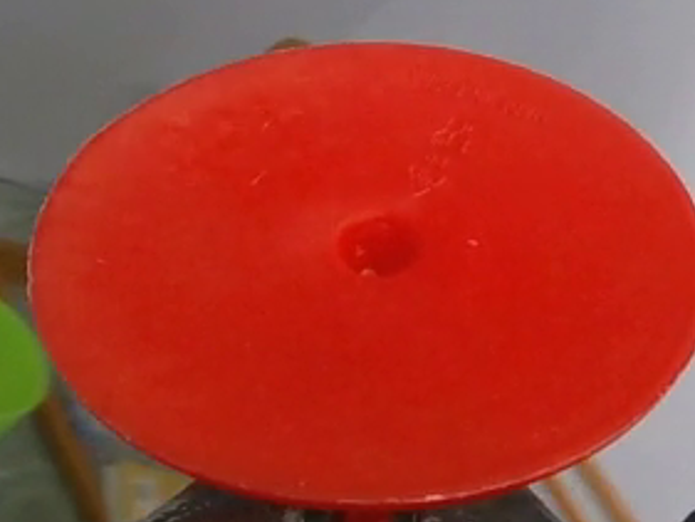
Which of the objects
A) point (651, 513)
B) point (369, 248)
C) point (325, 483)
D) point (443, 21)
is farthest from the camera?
point (443, 21)

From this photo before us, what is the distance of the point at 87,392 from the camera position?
0.311 feet

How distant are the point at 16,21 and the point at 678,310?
74.0 centimetres

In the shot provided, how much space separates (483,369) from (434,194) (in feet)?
0.087

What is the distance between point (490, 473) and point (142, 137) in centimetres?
6.2

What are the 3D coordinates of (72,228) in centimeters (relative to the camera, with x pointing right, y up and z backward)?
(-3.0, 0.4, -11.0)

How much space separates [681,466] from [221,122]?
75.3 centimetres

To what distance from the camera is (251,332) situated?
9.9 centimetres

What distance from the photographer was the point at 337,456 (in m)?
0.087

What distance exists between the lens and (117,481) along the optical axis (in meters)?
0.743

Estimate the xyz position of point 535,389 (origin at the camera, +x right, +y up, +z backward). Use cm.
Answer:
(1.8, -1.2, -9.2)

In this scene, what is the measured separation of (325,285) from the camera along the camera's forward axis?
0.338ft

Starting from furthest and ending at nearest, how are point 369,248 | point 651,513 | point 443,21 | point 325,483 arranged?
point 443,21 → point 651,513 → point 369,248 → point 325,483

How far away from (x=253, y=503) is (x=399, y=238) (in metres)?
0.035

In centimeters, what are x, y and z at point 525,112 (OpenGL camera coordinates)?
(2.3, 1.9, -12.2)

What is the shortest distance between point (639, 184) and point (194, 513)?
0.062 meters

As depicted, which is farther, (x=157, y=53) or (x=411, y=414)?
(x=157, y=53)

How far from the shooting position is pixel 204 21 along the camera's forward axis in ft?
2.780

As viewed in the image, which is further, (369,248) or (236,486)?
(369,248)

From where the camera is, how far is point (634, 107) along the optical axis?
0.821 meters

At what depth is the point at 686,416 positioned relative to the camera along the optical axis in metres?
0.789

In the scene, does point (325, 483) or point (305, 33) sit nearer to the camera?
point (325, 483)

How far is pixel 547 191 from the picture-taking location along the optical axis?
0.112 m
